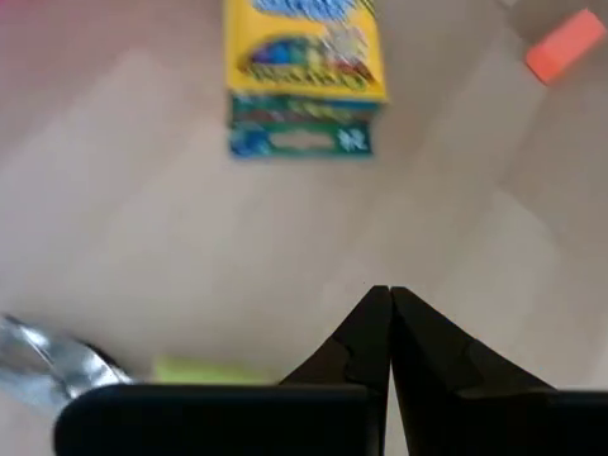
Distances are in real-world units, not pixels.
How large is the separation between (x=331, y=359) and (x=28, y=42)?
213 millimetres

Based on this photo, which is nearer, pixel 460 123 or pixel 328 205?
pixel 328 205

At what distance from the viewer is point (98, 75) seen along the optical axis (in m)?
0.200

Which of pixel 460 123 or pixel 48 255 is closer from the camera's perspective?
pixel 48 255

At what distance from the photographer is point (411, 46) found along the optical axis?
0.230 metres

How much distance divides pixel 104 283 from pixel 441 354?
0.501 feet

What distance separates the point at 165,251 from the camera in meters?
0.184

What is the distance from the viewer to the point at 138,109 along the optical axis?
7.81 inches

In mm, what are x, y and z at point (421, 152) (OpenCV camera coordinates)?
(63, -40, 213)

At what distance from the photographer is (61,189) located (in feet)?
0.607

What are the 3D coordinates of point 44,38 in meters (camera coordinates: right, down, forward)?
(-0.118, -0.087, 0.201)

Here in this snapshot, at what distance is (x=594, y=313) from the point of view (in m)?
0.204

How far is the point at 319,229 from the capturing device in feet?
0.641

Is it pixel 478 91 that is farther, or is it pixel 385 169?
pixel 478 91

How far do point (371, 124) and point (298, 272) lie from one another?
86 mm

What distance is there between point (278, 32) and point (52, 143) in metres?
0.110

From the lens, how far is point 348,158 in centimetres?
20.7
